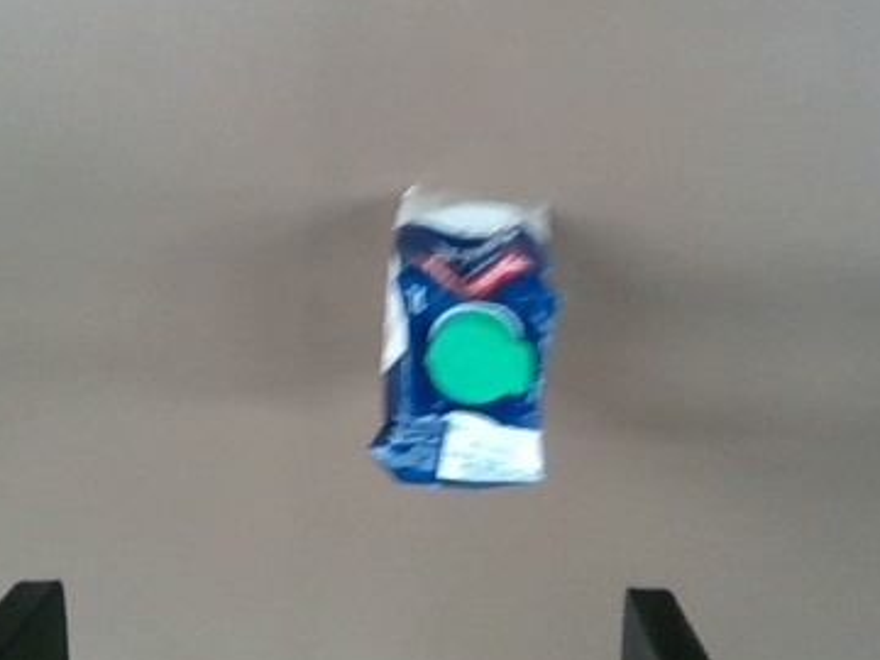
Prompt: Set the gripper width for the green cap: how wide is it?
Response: 0.037 metres

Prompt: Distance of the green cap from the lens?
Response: 0.324 metres

